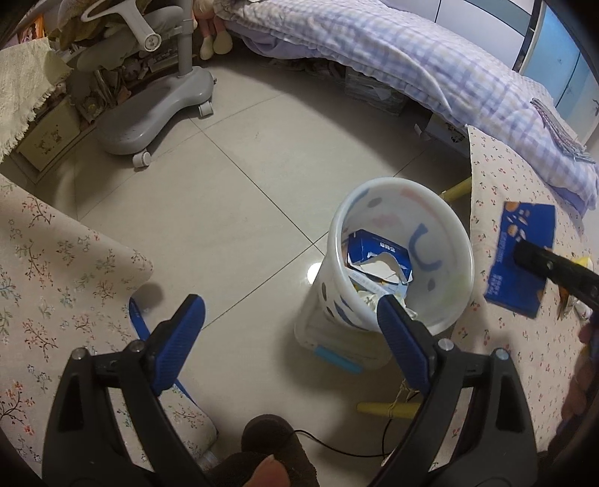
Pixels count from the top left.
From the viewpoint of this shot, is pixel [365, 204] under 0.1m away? no
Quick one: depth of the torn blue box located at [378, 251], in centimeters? 32.2
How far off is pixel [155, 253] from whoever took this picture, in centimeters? 53.5
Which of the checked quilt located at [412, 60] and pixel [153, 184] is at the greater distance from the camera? pixel [153, 184]
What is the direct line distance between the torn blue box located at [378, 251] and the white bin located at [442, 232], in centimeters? 9.9
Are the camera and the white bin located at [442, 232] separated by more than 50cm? no
